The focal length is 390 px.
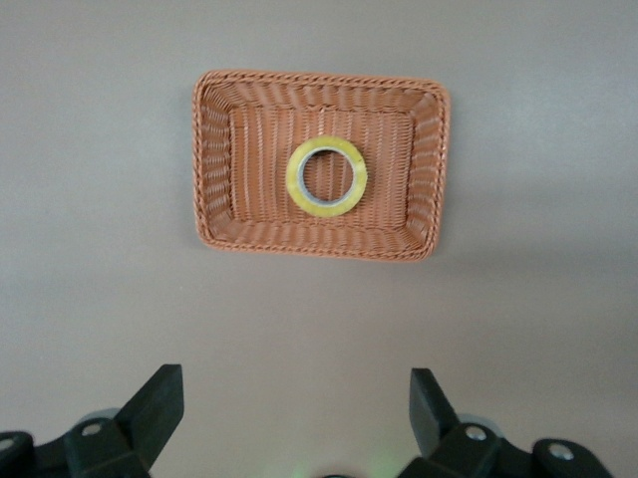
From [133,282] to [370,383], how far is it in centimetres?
43.2

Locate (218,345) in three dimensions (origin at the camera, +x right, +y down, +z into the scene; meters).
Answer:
(-0.175, 0.173, 0.653)

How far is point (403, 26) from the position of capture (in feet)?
1.784

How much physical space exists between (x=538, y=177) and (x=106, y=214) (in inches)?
26.58

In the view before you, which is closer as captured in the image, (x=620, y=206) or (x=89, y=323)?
(x=620, y=206)

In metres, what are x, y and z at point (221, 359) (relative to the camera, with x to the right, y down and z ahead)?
(-0.171, 0.200, 0.659)

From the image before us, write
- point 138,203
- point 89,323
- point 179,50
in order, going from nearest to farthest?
point 179,50 < point 138,203 < point 89,323

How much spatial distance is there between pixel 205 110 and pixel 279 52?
5.43 inches

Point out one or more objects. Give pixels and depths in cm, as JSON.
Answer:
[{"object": "tape", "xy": [326, 176], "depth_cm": 58.7}, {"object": "basket", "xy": [319, 246], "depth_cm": 56.1}]

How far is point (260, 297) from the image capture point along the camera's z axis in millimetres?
634

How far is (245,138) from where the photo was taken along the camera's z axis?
1.902ft

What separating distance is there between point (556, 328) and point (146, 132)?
72.0cm

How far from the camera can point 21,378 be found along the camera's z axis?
681 millimetres

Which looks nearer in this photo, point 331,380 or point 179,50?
point 179,50

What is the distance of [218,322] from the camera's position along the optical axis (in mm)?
645

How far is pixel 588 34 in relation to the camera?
53.5cm

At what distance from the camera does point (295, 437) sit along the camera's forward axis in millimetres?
682

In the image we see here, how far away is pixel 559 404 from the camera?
0.648 m
